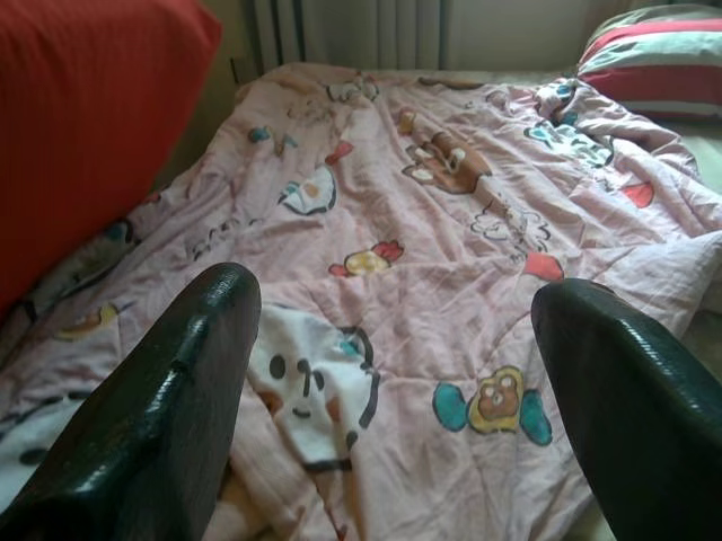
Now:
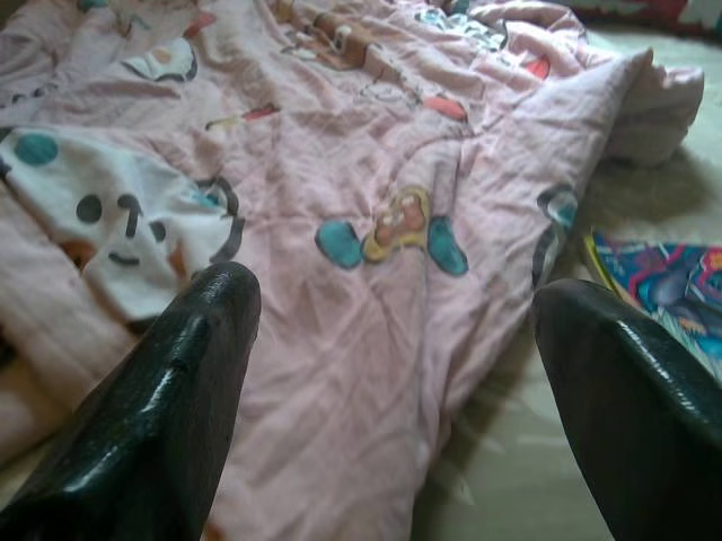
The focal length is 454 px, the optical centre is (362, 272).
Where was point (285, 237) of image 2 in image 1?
[410, 398]
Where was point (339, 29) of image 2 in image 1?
[454, 152]
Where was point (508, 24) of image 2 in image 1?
[615, 141]
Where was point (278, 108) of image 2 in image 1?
[401, 248]
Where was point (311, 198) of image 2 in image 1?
[430, 359]
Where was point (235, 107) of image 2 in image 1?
[366, 238]
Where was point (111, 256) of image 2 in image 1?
[294, 411]
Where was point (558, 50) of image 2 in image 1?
[663, 182]
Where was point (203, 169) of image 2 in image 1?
[347, 317]
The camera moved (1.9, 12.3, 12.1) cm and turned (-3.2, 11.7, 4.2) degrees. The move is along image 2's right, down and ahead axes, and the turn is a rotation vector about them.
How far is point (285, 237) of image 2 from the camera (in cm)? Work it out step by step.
Match in image 1: (410, 398)
Lens distortion: small
Without the rotation = (410, 398) rotated by (3.2, -11.7, -4.2) degrees = (325, 370)
Shift in y = 370 − 237 = 133 px
Pixels from centre = 370 − 272 = 98 px
Depth = (focal length × move down − pixels from centre × move ahead) / shift = (454 × 12.3 − 98 × 12.1) / 133 = (5584.2 − 1185.8) / 133 = 4398.4 / 133 = 33.1 cm
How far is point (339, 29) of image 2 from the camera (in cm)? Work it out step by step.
Match in image 1: (454, 152)
Lens distortion: small
Without the rotation = (454, 152) rotated by (3.2, -11.7, -4.2) degrees = (351, 124)
Shift in y = 124 − 29 = 95 px
Pixels from centre = 124 − 272 = -148 px
Depth = (focal length × move down − pixels from centre × move ahead) / shift = (454 × 12.3 − (-148) × 12.1) / 95 = (5584.2 − (-1790.8)) / 95 = 7375 / 95 = 77.6 cm
